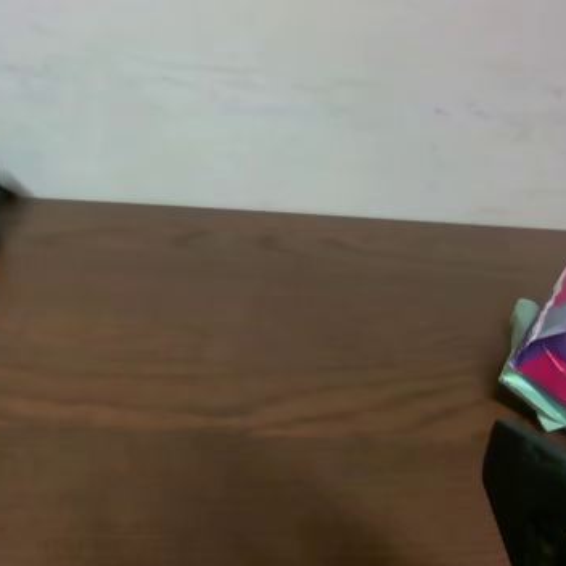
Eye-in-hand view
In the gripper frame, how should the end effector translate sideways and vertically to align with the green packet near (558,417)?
right 22 centimetres, down 14 centimetres
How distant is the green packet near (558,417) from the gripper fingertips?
33 centimetres
